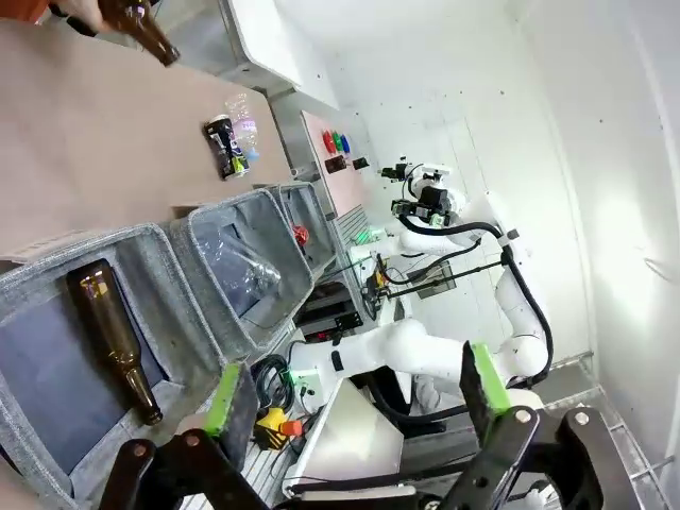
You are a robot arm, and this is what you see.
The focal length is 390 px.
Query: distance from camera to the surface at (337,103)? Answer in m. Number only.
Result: 3.25
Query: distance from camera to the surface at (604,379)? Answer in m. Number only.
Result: 2.98
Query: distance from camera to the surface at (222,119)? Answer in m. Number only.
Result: 0.73
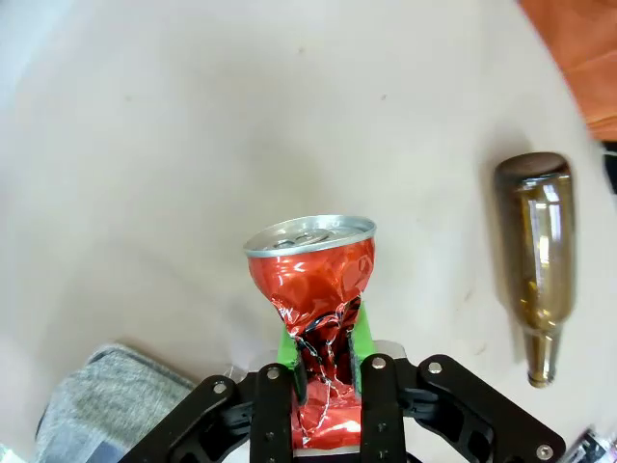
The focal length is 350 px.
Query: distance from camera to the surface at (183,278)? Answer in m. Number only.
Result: 0.20
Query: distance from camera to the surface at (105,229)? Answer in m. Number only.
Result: 0.18
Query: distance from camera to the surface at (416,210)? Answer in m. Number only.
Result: 0.21
